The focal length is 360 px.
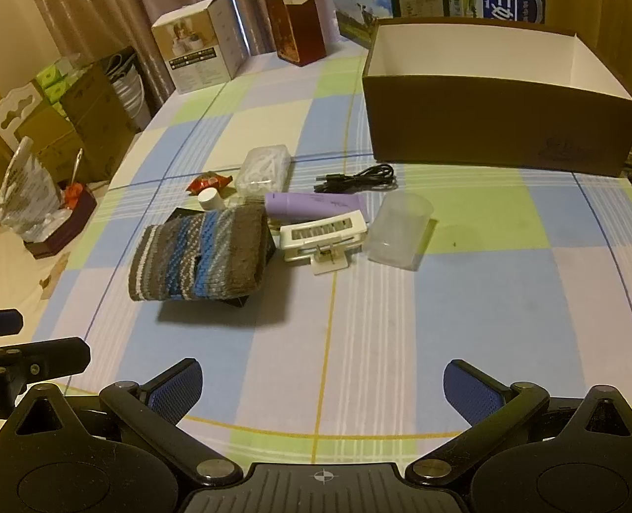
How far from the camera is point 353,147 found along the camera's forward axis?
48.4 centimetres

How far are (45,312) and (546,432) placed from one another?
564 millimetres

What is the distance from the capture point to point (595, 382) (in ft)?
0.748

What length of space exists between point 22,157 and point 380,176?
3.864ft

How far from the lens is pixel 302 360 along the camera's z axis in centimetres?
30.7

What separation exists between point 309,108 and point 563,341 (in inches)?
19.62

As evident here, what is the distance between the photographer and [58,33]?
1.329 meters

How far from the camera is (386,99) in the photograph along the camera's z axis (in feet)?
1.239

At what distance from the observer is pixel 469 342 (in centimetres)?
28.3

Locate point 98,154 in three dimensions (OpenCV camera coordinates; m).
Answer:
(-0.806, -0.387, 1.170)

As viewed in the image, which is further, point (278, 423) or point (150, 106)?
point (150, 106)

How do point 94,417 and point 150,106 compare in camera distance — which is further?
point 150,106

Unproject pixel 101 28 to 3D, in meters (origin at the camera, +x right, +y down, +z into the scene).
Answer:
(-1.091, -1.174, 1.380)

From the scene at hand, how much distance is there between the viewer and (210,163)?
1.759 feet

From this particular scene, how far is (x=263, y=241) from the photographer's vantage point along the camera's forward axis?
0.326m

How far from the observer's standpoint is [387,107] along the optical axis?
0.387m

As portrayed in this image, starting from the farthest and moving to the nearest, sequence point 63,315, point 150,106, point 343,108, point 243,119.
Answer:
point 150,106, point 243,119, point 343,108, point 63,315

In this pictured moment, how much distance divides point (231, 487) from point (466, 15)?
0.839 m

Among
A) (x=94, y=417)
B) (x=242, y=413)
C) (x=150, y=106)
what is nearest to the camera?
(x=94, y=417)

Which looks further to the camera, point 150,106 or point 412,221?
point 150,106

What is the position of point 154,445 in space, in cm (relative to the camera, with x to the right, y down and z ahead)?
(-3.3, 3.7, 6.2)

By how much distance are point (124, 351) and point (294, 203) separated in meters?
0.244

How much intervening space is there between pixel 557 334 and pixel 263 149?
41.3 centimetres
